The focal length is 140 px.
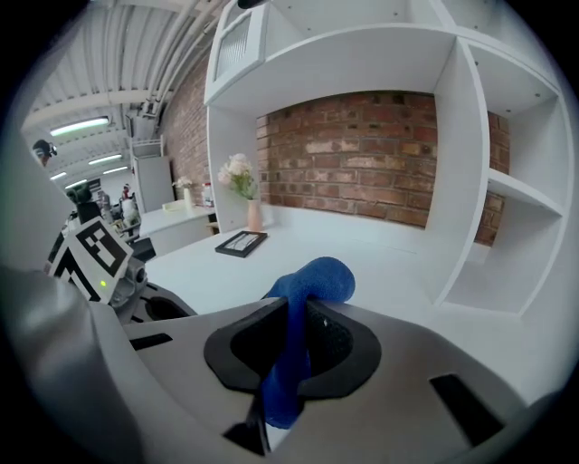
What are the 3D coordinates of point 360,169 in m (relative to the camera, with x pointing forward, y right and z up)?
(0.443, 0.233, 0.220)

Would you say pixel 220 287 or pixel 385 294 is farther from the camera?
pixel 220 287

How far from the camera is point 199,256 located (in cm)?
36.2

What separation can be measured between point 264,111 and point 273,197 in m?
0.407

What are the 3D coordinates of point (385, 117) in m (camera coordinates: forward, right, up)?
(0.329, 0.301, 0.381)

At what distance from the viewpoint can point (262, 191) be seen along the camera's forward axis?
28.72 inches

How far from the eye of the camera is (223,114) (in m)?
0.388

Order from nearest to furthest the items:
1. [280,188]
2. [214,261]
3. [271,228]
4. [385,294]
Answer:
[385,294]
[214,261]
[271,228]
[280,188]

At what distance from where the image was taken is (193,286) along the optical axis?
9.65 inches

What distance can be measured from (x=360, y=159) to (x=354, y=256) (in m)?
0.340

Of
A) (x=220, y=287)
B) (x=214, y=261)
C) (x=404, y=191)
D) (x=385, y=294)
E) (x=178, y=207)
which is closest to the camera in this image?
(x=385, y=294)

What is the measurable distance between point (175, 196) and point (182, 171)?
0.619 m

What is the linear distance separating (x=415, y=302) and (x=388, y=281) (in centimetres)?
7.4

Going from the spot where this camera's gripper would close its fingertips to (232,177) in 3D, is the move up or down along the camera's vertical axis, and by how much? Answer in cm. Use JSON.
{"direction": "up", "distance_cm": 22.6}

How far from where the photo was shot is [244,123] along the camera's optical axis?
475 millimetres

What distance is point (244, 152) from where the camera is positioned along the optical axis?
20.34 inches

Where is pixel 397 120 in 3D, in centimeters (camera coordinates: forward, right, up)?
(31.4, 33.5, 36.2)

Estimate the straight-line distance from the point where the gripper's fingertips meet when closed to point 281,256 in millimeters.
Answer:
261

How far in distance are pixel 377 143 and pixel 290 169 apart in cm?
37.0

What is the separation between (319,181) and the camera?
542 millimetres

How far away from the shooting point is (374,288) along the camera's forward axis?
0.804 ft

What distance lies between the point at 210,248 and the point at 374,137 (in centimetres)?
67.0

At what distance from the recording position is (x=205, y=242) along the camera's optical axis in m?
0.451

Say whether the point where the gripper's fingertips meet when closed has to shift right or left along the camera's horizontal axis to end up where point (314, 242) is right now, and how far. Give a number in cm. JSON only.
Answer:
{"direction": "right", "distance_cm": 6.8}

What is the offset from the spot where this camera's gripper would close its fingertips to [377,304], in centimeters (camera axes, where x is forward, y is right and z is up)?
(10.2, 15.5, -7.9)

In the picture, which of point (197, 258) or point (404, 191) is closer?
point (197, 258)

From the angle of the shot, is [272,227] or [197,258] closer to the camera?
[197,258]
